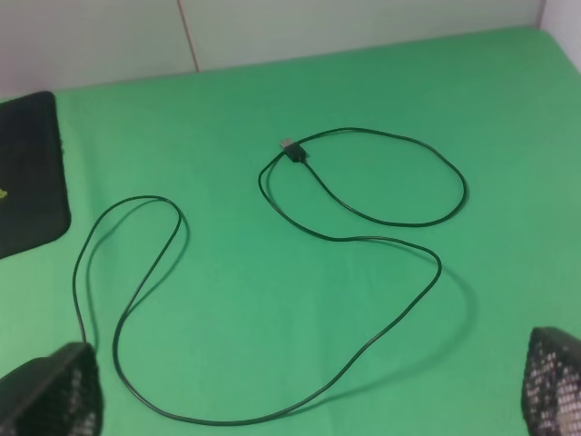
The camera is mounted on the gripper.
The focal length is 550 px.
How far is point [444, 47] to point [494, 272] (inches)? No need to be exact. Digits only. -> 12
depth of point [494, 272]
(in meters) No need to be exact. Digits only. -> 0.41
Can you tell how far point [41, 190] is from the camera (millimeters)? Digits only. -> 531
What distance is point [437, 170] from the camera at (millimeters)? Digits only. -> 490
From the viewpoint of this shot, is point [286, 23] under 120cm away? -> yep
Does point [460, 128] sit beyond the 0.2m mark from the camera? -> yep
